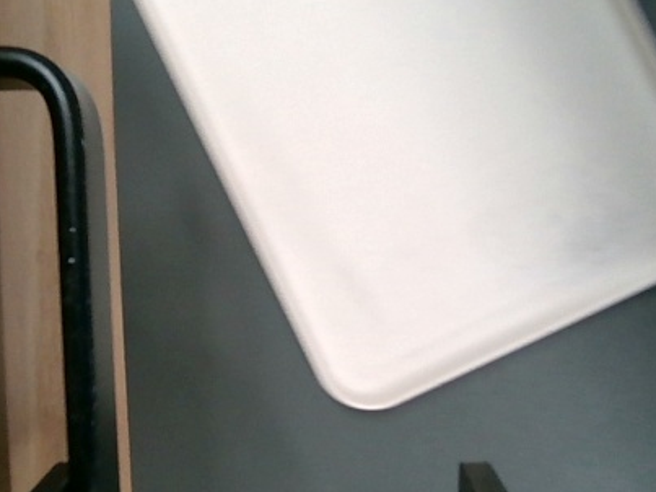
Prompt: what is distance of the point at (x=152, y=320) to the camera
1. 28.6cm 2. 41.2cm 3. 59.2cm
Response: 2.

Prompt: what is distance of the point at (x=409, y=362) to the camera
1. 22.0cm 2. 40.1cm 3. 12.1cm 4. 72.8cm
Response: 2.

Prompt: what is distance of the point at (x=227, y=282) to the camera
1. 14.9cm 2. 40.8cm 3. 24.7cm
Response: 2.

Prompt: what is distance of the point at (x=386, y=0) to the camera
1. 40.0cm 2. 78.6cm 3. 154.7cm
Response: 1.

